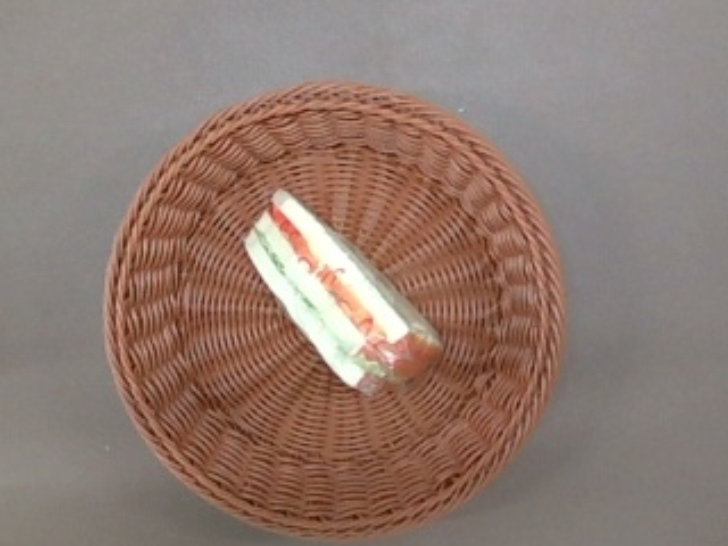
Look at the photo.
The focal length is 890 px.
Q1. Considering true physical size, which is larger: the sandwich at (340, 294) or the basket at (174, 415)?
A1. the basket

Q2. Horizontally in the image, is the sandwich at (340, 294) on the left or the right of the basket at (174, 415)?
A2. right

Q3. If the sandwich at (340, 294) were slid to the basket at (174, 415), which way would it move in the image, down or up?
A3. down

